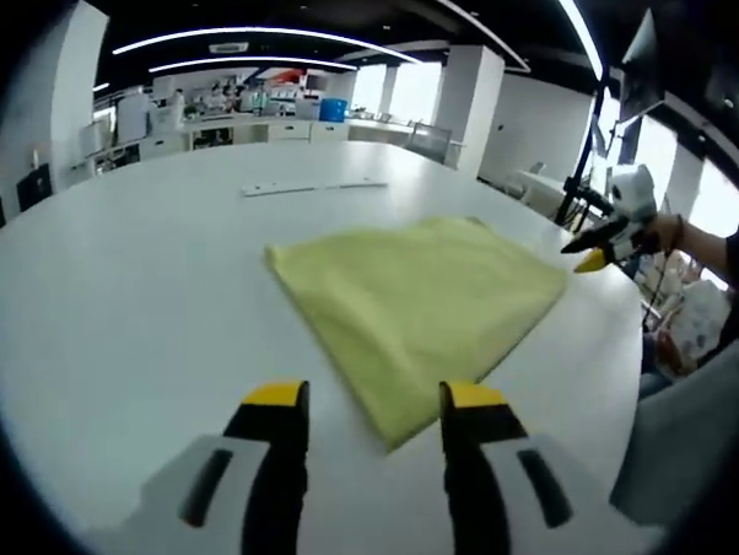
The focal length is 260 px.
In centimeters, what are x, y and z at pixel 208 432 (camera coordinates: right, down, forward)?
(-9.6, 9.2, 11.1)

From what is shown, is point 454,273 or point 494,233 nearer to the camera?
point 454,273

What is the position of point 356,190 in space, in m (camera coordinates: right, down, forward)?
(-0.024, -0.162, 0.469)

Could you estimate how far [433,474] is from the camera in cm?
11.5

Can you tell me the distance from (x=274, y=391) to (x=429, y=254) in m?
0.250

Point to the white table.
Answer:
(130, 294)

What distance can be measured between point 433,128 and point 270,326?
10.329ft

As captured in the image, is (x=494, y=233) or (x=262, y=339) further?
(x=494, y=233)

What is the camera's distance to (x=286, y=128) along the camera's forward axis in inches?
77.20

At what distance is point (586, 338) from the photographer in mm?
227

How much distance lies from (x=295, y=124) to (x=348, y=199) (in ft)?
6.866

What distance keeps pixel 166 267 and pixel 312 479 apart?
247 millimetres

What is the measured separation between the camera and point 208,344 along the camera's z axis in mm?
161

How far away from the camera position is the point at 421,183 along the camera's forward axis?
23.65 inches

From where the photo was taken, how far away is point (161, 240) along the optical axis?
252 mm

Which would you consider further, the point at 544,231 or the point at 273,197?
the point at 544,231

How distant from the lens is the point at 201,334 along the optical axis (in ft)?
0.545

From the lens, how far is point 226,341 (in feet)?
0.548
